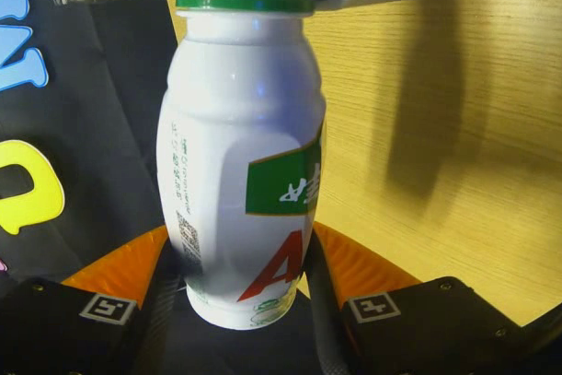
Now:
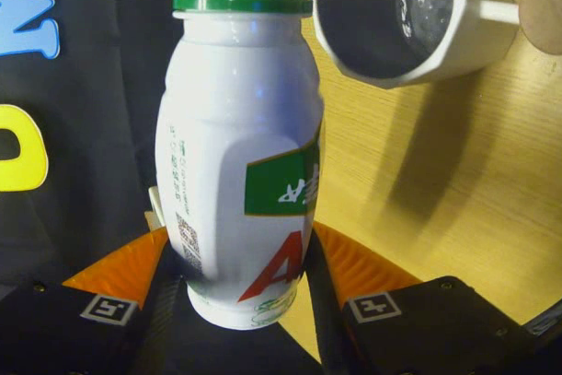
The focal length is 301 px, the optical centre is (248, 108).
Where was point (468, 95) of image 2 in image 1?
[459, 21]
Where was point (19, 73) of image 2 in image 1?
[15, 107]
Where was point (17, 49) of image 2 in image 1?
[7, 84]
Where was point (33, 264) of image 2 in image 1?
hidden
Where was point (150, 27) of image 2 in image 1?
[128, 35]
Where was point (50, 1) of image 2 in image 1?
[27, 30]
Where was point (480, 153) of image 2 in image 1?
[493, 84]
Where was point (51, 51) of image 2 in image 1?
[40, 79]
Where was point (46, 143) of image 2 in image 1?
[56, 170]
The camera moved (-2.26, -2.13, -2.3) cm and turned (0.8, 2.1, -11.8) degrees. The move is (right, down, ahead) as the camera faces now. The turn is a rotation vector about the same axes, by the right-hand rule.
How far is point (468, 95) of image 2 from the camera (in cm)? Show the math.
Match in image 1: (459, 21)
Lens distortion: too large to triangulate
Depth by eye ~ 17.2 cm
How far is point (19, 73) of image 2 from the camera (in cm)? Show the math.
Match in image 1: (15, 107)
Lens distortion: too large to triangulate
Depth by eye ~ 60.9 cm
